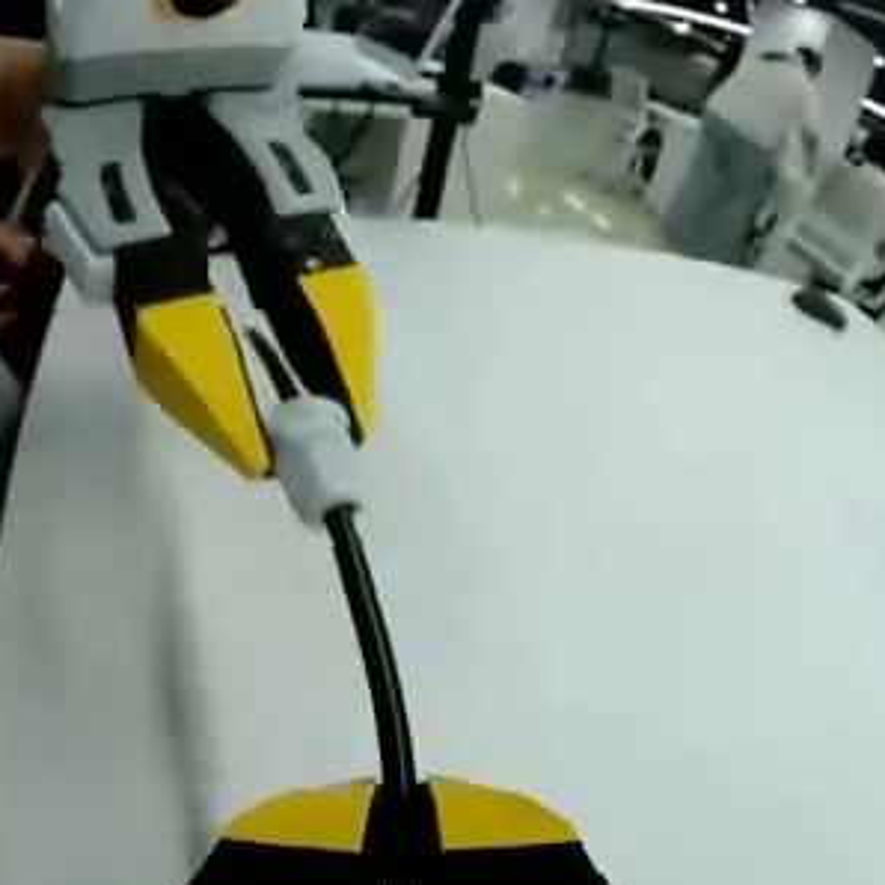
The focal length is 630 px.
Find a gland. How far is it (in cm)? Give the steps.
Pixel: (310, 461)
Edges: (273, 472), (352, 446)
Apparent size = √((352 - 273)² + (472 - 446)²) = 83 px
Real size ≈ 1.9 cm
Distance = focal length · real size / apparent size = 630 · 1.9 / 83 = 14.4 cm
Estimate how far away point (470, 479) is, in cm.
33.9
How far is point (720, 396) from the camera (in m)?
0.47
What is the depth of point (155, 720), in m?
0.21
